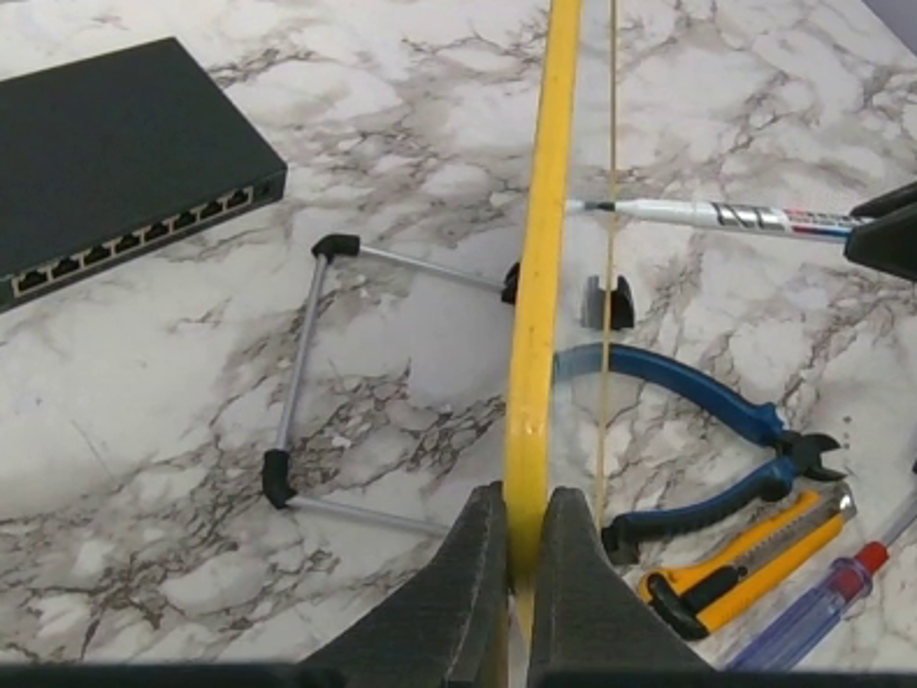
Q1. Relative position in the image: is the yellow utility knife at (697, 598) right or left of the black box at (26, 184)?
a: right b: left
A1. a

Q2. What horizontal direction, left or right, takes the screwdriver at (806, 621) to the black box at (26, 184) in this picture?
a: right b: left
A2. b

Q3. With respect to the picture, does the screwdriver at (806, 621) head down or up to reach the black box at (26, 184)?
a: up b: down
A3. a

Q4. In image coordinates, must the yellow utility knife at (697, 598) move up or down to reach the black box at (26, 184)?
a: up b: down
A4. a

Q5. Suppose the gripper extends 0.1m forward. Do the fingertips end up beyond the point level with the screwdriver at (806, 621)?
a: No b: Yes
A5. a

